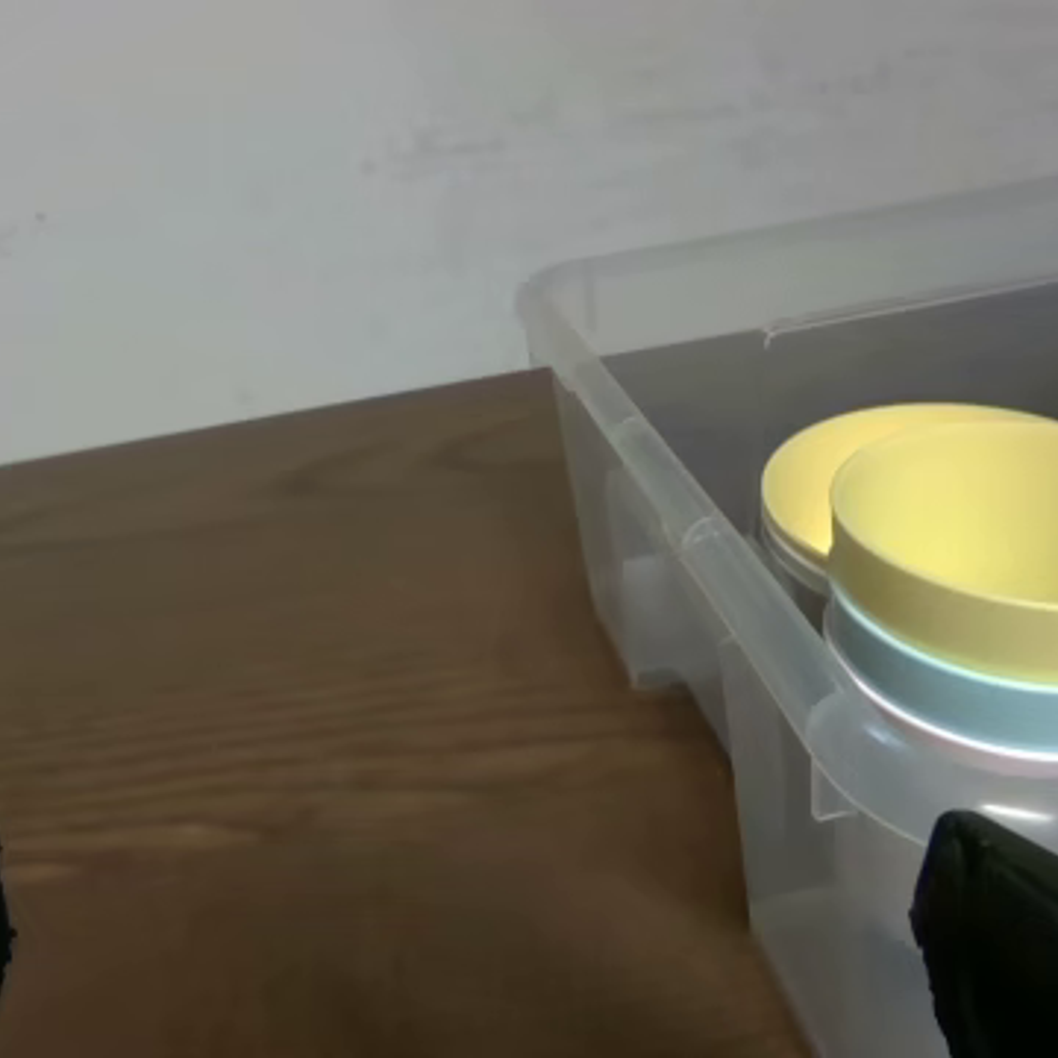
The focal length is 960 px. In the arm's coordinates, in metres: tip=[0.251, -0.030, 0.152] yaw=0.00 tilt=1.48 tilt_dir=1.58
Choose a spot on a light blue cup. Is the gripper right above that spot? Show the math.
Light blue cup: at (1012, 715)
Spot straight below the gripper: below the image
Gap right in the image ≈ 0.103 m
Gap up in the image ≈ 0.073 m
Image right, in the arm's axes = (cos(yaw), sin(yaw)) = (cos(0.00), sin(0.00)) = (1.000, 0.000)
Image up, in the arm's axes = (-sin(yaw), cos(yaw)) = (0.000, 1.000)
Move = gap right × image right + gap up × image up = 0.103 × (1.000, 0.000) + 0.073 × (0.000, 1.000) = (0.103, 0.073) m
Target = tip + move = (0.251, -0.030) + (0.103, 0.073) = (0.354, 0.043) m
Length of the move = √(0.103² + 0.073²) = 0.126 m
Lined up (within 0.02 m)? 0.126 ≥ 0.02, so no
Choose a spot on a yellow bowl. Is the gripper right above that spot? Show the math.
Yellow bowl: at (1044, 548)
Spot straight below the gripper: below the image
Gap right in the image ≈ 0.129 m
Gap up in the image ≈ 0.114 m
Image right, in the arm's axes = (cos(yaw), sin(yaw)) = (cos(0.00), sin(0.00)) = (1.000, 0.000)
Image up, in the arm's axes = (-sin(yaw), cos(yaw)) = (0.000, 1.000)
Move = gap right × image right + gap up × image up = 0.129 × (1.000, 0.000) + 0.114 × (0.000, 1.000) = (0.129, 0.114) m
Target = tip + move = (0.251, -0.030) + (0.129, 0.114) = (0.380, 0.084) m
Length of the move = √(0.129² + 0.114²) = 0.172 m
Lined up (within 0.02 m)? 0.172 ≥ 0.02, so no
